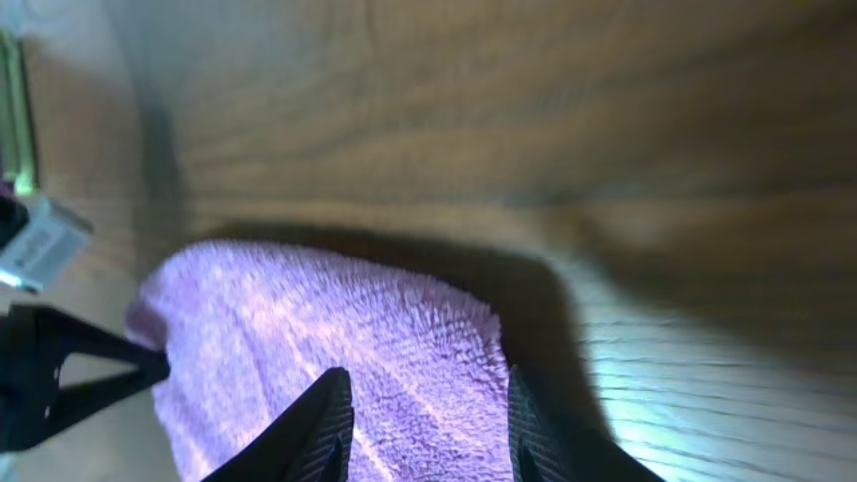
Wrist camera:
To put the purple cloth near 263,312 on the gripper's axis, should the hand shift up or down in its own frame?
down

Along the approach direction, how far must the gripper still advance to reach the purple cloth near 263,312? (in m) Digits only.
0.088

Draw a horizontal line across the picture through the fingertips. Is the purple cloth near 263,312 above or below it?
Above

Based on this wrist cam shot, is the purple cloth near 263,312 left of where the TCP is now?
Yes

